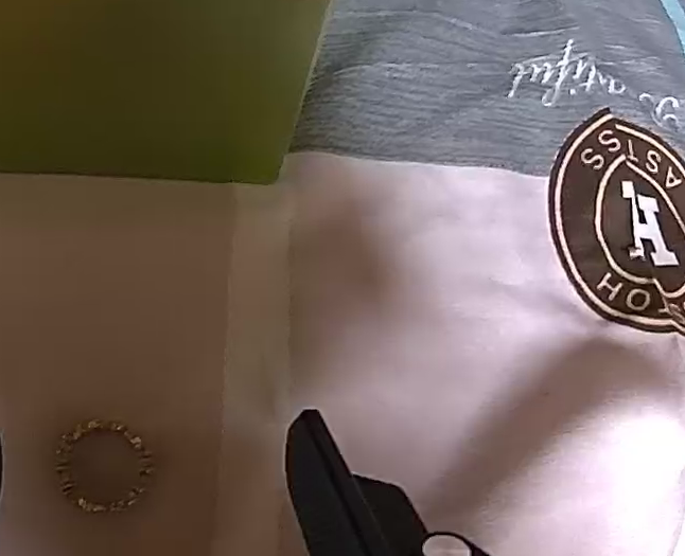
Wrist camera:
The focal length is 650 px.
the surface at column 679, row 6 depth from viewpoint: 26.6 cm.
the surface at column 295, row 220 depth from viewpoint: 17.0 cm.
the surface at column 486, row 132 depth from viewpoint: 19.9 cm.
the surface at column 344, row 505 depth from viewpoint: 9.2 cm.
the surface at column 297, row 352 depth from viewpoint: 15.7 cm.
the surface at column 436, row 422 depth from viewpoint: 16.0 cm.
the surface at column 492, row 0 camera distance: 22.4 cm.
